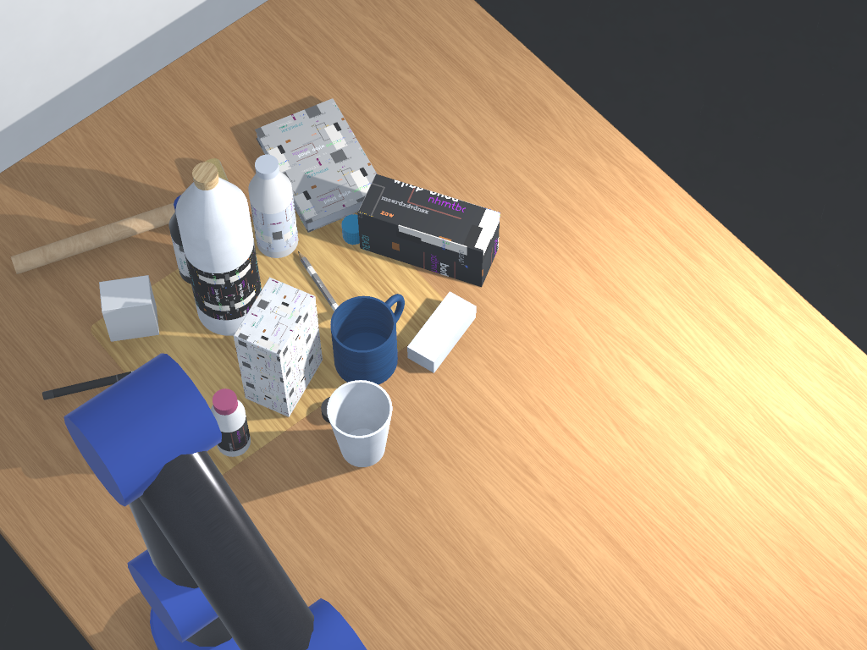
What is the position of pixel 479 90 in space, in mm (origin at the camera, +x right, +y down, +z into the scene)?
(65, -329, 2756)

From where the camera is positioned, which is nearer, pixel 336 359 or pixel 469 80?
pixel 336 359

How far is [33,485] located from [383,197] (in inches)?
22.85

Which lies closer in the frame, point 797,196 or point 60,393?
point 60,393

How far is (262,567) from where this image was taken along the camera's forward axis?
1.988m

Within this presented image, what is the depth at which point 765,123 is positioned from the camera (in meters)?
3.681

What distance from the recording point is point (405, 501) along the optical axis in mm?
2438

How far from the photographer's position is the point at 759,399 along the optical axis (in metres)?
2.506

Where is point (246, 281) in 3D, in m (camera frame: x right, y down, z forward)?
(-0.235, -0.055, 2.469)

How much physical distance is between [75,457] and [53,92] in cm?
60.6

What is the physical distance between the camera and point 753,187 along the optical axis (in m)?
3.608

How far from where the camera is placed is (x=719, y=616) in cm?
235.8

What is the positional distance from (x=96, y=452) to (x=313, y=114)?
918mm

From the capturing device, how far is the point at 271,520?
242.6cm

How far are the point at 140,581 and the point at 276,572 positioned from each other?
26.4cm

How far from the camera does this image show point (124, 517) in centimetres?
243.0

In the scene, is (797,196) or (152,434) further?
(797,196)
